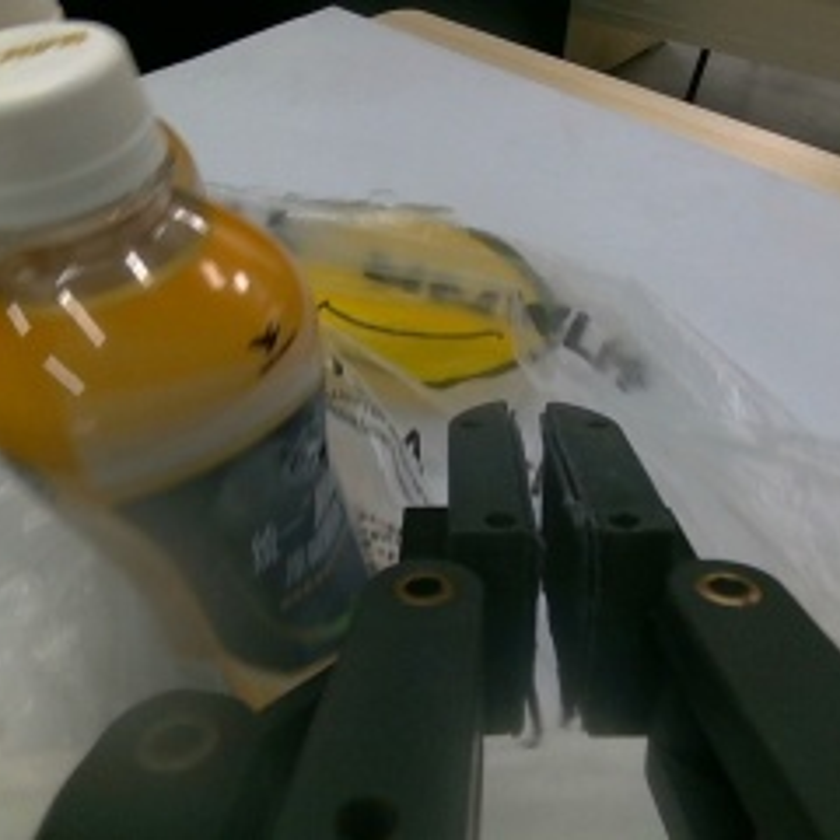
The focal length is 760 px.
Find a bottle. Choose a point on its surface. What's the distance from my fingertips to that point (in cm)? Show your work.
Where the fingertips would meet: pixel (521, 463), depth ≈ 11.2 cm
Bottle: pixel (138, 348), depth ≈ 11.1 cm
Ahead = object depth − fingertip depth = 11.1 − 11.2 = -0.1 cm
Right of the fingertips ≈ -5.6 cm
Down from the fingertips ≈ -1.7 cm
Total distance = √(ahead² + right² + down²) = √((-0.1)² + (-5.6)² + (-1.7)²) = 5.9 cm
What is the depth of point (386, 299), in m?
0.260
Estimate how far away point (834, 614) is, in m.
0.213
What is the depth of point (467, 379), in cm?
25.9
